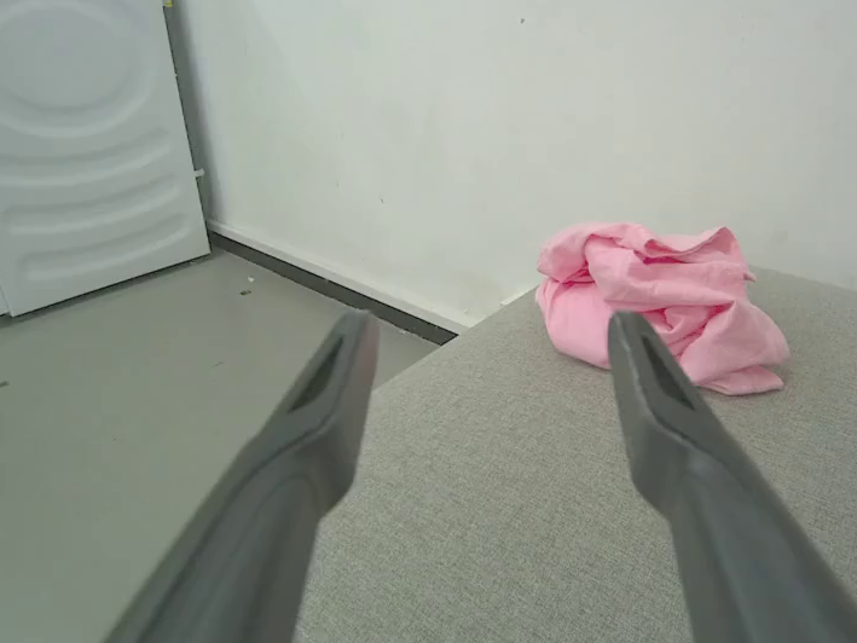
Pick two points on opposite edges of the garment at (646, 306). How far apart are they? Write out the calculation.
True span ≈ 15.0 cm
Edges: (539, 301), (763, 312)
Span in the image = √((763 - 539)² + (312 - 301)²) = 224 px
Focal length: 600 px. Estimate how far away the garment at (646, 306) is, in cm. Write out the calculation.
Distance from the camera = focal length × true span / span in the image = 600 × 15.0 / 224 = 40.2 cm
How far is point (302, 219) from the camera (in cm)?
132.3
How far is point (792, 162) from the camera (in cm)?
67.2
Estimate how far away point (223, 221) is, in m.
1.543
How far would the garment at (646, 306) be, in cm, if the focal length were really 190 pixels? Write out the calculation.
Distance from the camera = focal length × true span / span in the image = 190 × 15.0 / 224 = 12.7 cm
